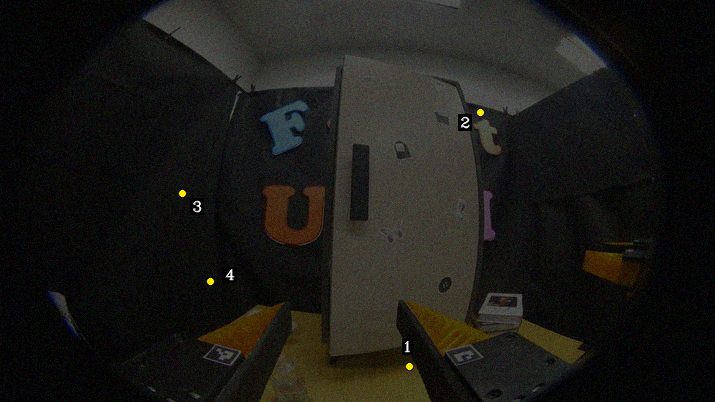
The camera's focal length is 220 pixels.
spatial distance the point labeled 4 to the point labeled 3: 0.467 metres
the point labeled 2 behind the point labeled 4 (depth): 0.301 metres
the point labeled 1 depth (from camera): 0.380 metres
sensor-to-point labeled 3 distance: 0.649 metres
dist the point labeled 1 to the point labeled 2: 1.430 metres
